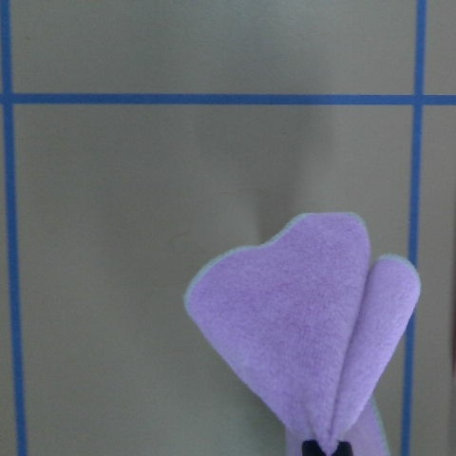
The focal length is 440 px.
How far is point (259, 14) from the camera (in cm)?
42.6
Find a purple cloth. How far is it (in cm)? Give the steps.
Position in the image: (304, 317)
Edge pixels: (253, 391), (417, 275)
Apparent span = √((417 - 253)² + (391 - 275)²) = 201 px
Actual span ≈ 9.5 cm
Distance = focal length × actual span / apparent span = 440 × 9.5 / 201 = 20.8 cm
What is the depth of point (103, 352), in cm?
44.5
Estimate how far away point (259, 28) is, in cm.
42.7
